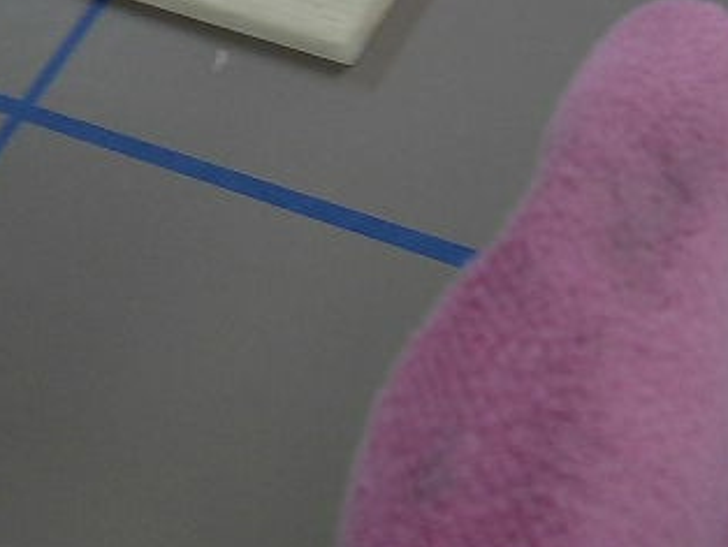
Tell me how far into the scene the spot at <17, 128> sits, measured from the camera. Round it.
58 centimetres
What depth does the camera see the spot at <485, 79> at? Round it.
50 centimetres
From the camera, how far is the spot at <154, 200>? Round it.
53 centimetres
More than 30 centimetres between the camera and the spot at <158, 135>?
yes
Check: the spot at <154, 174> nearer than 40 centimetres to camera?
no
